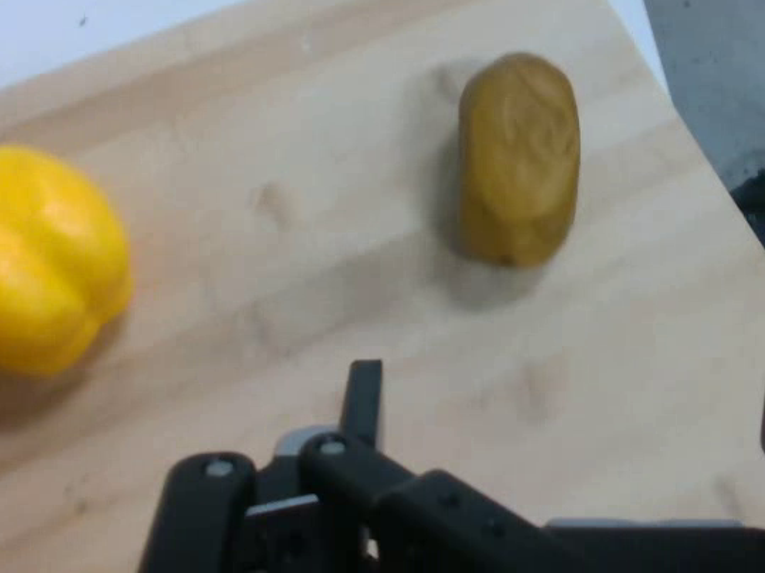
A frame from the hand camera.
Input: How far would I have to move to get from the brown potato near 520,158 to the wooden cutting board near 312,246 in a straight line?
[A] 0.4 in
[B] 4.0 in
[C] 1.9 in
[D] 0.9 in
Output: B
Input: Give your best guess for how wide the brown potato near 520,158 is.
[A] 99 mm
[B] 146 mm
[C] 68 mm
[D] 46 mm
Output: D
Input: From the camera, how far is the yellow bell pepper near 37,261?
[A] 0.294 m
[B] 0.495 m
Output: A
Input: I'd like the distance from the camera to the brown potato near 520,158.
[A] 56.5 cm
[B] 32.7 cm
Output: B
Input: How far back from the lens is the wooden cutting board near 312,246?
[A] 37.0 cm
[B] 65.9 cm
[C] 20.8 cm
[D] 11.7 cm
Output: A
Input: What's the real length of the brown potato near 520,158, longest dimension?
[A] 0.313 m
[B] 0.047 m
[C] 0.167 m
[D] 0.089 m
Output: D
